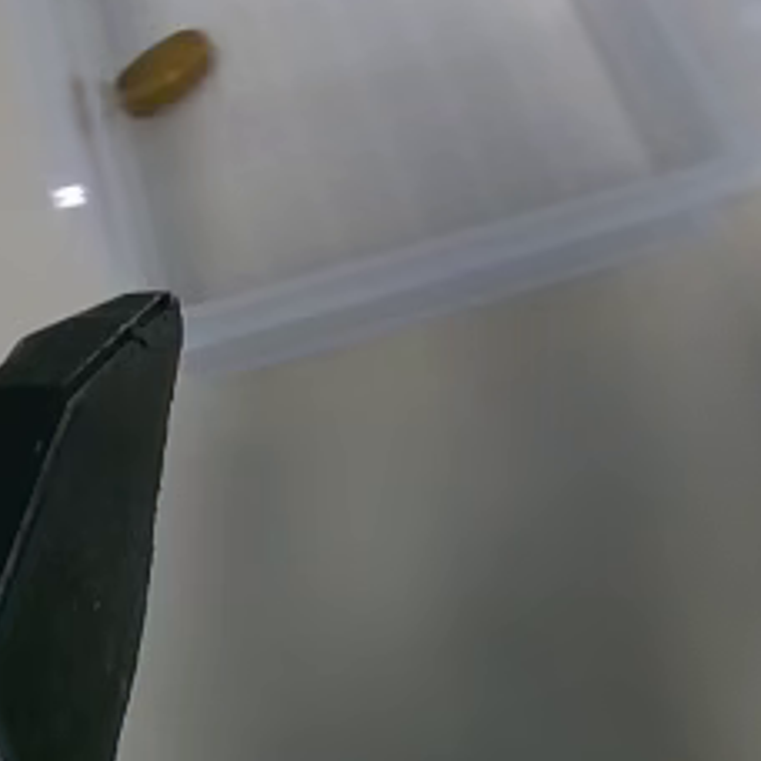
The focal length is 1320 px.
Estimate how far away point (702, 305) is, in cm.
20.2
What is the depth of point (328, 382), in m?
0.196
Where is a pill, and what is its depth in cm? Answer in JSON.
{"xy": [165, 71], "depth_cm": 22.4}
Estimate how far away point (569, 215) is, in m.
0.206
